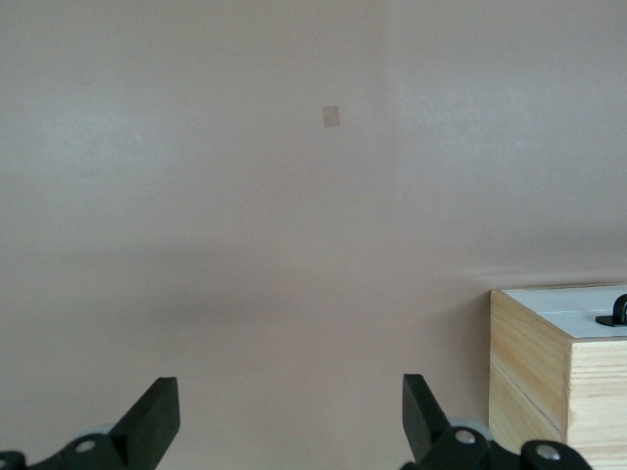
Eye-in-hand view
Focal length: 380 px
### Looking at the image, how far left or right of the fingertips is the box seen at 558,362?
0.288m right

### How far ahead of the fingertips, along the gripper's axis, is the box seen at 558,362?
0.260m

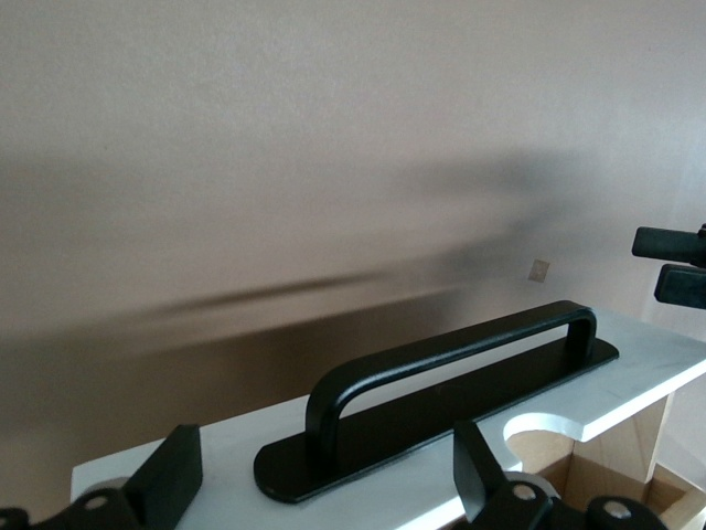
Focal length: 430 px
### Looking at the image, how far left or right of the fingertips is the handle seen at 368,372?
0.015m right

